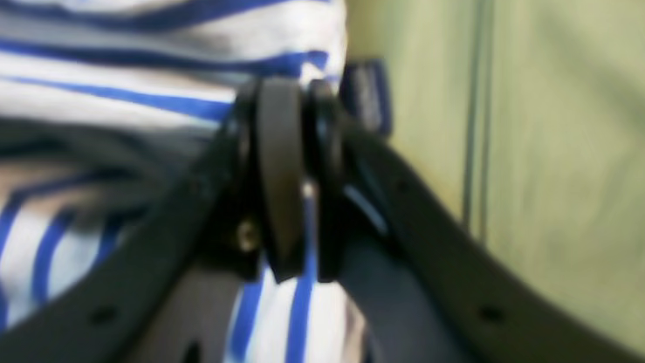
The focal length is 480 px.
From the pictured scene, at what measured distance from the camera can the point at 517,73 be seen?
181 millimetres

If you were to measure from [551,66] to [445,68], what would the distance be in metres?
0.041

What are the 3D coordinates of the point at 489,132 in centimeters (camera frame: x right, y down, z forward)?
(6.0, -1.8, 17.5)

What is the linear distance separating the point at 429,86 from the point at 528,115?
3.7 centimetres

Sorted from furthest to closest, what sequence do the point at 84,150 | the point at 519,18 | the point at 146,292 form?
the point at 519,18 > the point at 84,150 > the point at 146,292

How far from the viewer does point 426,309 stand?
0.216 ft

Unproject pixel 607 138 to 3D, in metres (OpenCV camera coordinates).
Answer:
(0.104, -0.016, 0.179)

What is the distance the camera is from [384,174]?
8.7 centimetres

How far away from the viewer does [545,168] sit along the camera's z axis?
17.4 cm

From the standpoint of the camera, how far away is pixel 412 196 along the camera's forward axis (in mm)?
82

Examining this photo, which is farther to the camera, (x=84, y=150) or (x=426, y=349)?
(x=84, y=150)

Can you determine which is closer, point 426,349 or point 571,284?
point 426,349

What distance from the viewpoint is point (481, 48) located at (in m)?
0.183

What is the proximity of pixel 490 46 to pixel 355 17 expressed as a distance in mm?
53

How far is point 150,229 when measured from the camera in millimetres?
74

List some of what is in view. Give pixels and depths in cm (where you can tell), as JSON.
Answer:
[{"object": "striped cloth", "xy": [3, 52]}, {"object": "small dark blue tag", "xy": [367, 96], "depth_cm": 17.2}]

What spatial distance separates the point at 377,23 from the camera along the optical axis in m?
0.182
